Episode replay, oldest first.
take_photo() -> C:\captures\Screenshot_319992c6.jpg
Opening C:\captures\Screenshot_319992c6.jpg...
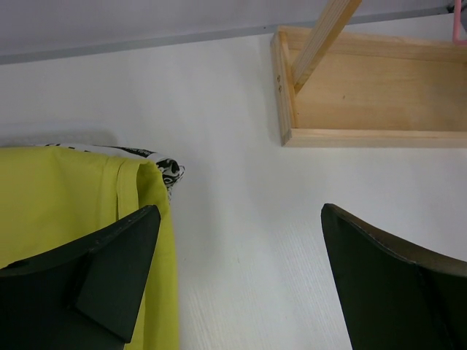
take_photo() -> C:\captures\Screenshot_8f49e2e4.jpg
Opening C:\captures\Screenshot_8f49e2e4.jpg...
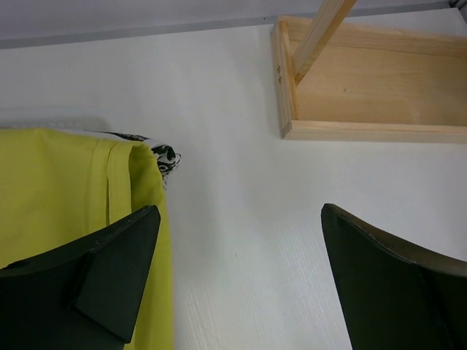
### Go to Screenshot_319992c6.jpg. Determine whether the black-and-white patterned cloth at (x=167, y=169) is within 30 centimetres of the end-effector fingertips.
yes

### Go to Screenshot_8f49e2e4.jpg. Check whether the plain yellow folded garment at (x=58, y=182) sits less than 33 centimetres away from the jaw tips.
yes

